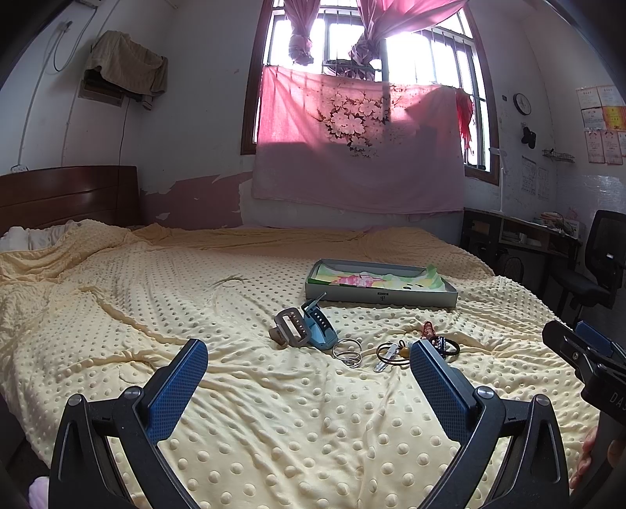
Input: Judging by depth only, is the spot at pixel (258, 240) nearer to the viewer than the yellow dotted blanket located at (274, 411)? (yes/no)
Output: No
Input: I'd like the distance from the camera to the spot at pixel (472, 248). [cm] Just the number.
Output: 125.1
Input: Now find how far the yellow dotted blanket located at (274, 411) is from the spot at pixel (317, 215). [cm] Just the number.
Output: 131.2
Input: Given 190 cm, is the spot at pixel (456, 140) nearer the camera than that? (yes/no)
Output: Yes
